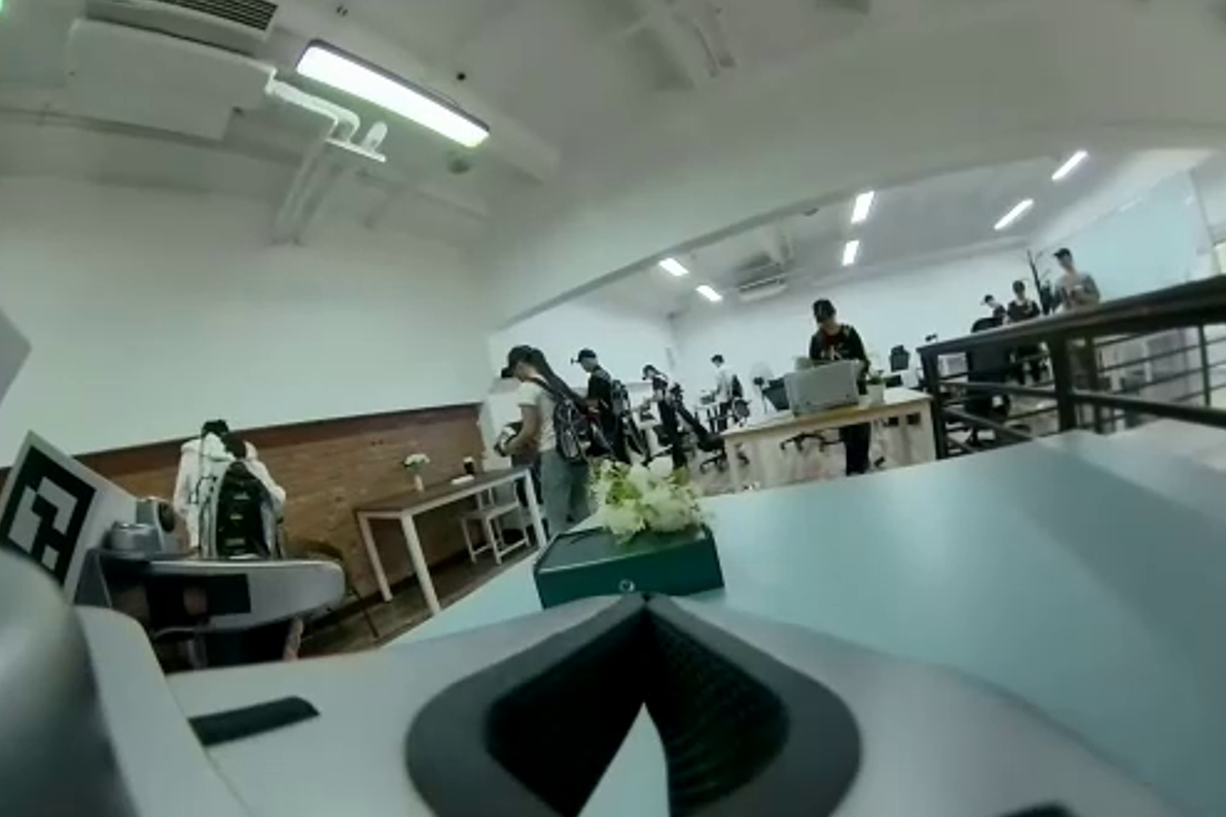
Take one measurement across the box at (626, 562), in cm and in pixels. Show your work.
Real size ≈ 23.0 cm
Edges: (534, 571), (714, 555)
Size in pixels = √((714 − 534)² + (571 − 555)²) = 181 px
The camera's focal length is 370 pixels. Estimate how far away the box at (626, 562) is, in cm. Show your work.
Depth = focal length × real size / size in pixels = 370 × 23.0 / 181 = 47.0 cm
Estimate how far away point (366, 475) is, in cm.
249.3
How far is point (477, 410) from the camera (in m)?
3.540
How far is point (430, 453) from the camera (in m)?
3.017
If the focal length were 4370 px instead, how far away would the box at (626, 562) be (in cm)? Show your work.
Depth = focal length × real size / size in pixels = 4370 × 23.0 / 181 = 555.3 cm
